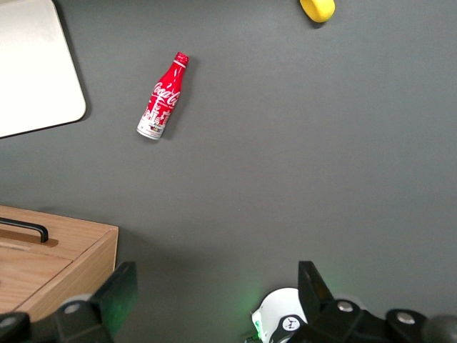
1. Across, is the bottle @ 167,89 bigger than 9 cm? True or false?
False.
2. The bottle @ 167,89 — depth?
Roughly 22.7 in.
